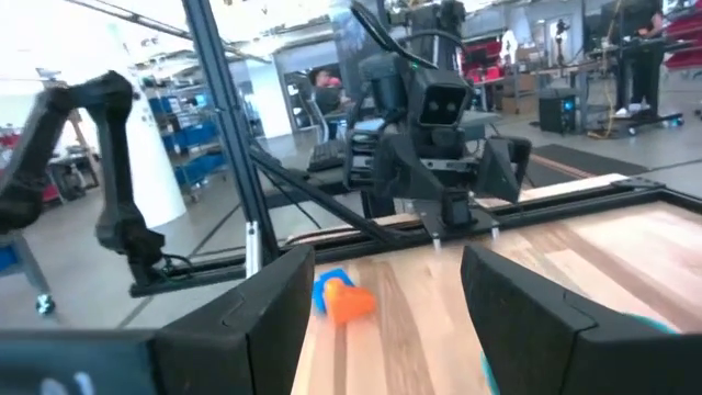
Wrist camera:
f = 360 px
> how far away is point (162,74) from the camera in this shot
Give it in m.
4.462 metres
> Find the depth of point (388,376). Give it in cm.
38.4 centimetres
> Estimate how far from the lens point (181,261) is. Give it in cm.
73.7 centimetres
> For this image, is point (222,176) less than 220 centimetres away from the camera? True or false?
False
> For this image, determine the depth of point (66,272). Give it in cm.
319.9 centimetres
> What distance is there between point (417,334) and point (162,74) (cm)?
507.8 centimetres
